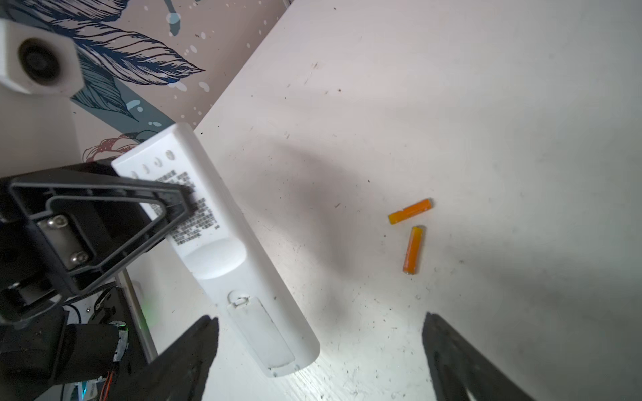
Which side of the white remote control at 215,243, left or right, should a spoon go if it must sit between the white remote control at 215,243 and the small slim orange cylindrical battery at 418,231 in the picture?
Answer:
Right
Which direction should the white remote control at 215,243 be pushed, away from the camera or toward the camera, so it ends up the same distance from the lens as the small slim orange cylindrical battery at 418,231?
Answer:
Away from the camera
Of the gripper's right or left sides in the wrist camera view, which one lacks the small slim orange cylindrical battery at 418,231?
Answer:
Left
If a photographer sorted just the small slim orange cylindrical battery at 418,231 and the white remote control at 215,243 into near and far layers, would the small slim orange cylindrical battery at 418,231 go in the background or the foreground?
Answer:
The background
